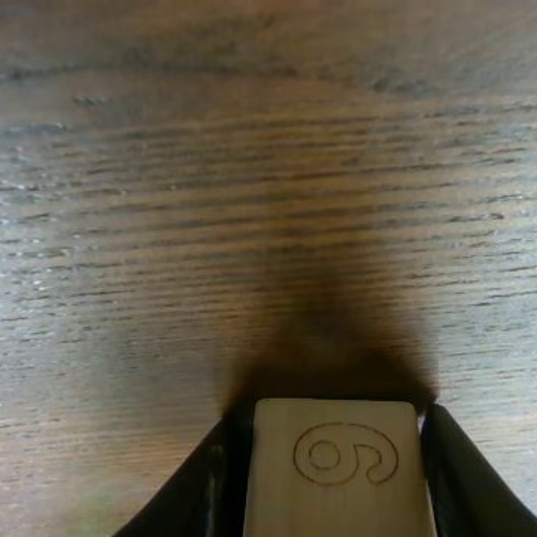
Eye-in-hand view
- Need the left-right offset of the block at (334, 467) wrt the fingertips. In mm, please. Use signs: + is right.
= 3
